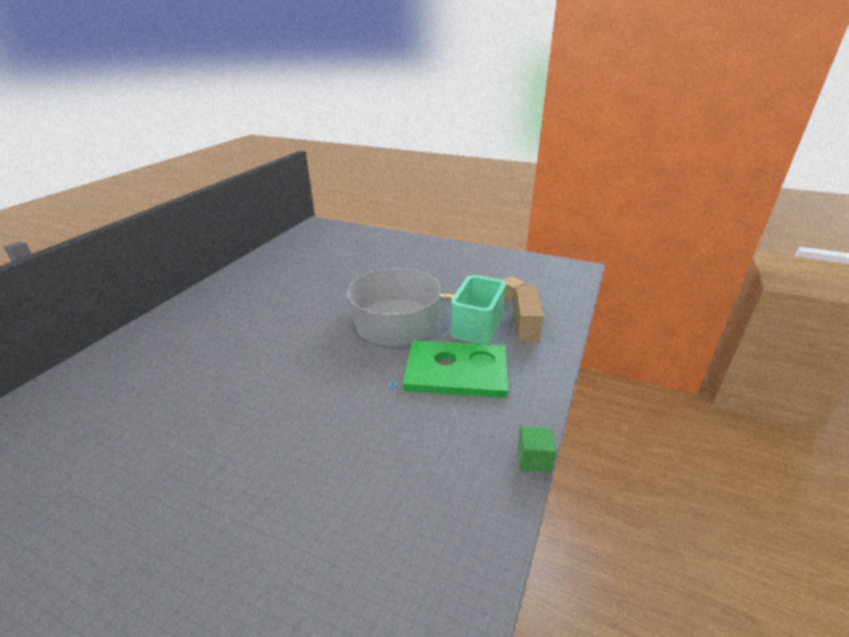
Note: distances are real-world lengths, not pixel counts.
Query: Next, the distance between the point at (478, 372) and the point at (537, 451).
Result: 18 cm
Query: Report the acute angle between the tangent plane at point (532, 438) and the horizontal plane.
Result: 0°
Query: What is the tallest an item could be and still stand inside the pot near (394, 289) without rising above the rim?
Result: 7 cm
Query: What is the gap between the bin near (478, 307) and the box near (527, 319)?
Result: 2 cm
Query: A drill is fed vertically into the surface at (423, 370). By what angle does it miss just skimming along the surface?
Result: 90°
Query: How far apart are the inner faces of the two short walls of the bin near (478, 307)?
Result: 10 cm
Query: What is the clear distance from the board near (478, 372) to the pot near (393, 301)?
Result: 1 cm
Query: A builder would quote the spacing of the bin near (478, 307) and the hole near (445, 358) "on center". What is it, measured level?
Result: 14 cm
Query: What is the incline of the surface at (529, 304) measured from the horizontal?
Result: 0°
